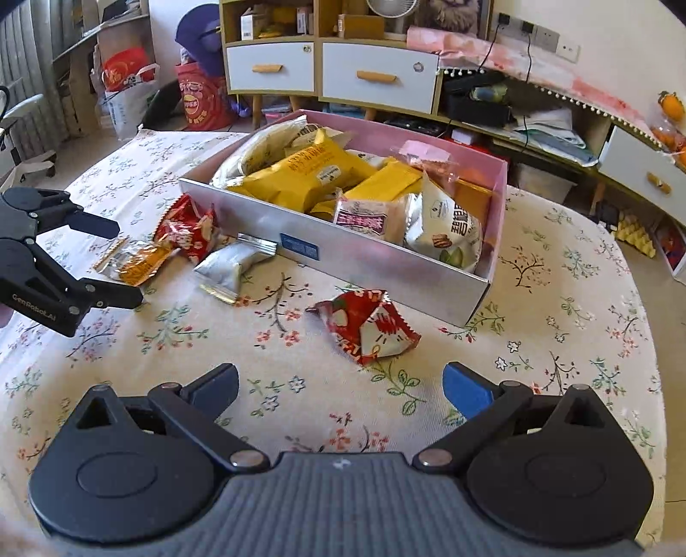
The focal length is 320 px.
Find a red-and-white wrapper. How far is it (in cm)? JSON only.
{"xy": [365, 324], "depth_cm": 16.5}
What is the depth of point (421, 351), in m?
0.188
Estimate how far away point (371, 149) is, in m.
0.339
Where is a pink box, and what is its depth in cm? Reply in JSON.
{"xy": [427, 285], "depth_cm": 18.9}
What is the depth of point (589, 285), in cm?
23.0
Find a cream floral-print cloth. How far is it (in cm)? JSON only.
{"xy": [561, 318], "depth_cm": 20.6}
